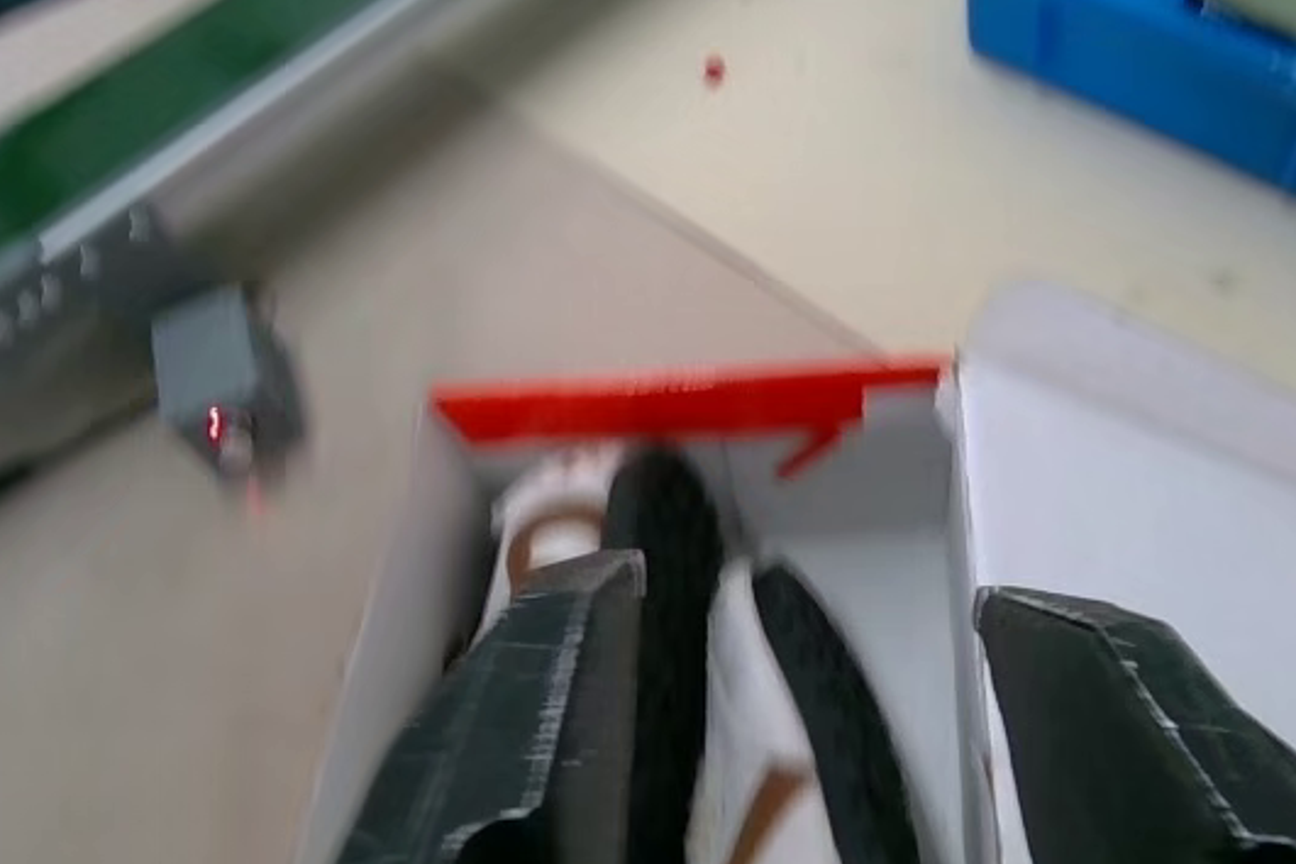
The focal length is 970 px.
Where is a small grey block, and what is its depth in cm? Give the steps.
Pixel: (220, 372)
Endpoints: (183, 302), (260, 455)
Span in the image = √((260 − 183)² + (455 − 302)²) = 171 px
Actual span ≈ 6.3 cm
Distance from the camera = focal length × actual span / span in the image = 970 × 6.3 / 171 = 35.7 cm
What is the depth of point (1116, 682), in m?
0.073
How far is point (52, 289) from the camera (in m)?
0.365
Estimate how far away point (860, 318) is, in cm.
35.8
